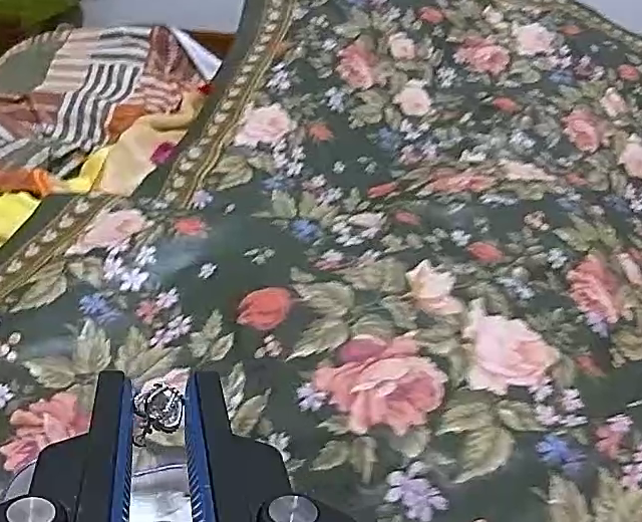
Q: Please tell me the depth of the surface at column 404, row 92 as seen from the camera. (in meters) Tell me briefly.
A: I'd say 0.653 m.
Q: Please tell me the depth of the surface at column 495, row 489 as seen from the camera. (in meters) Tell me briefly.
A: About 0.261 m.
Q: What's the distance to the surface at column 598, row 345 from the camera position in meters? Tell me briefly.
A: The depth is 0.352 m.
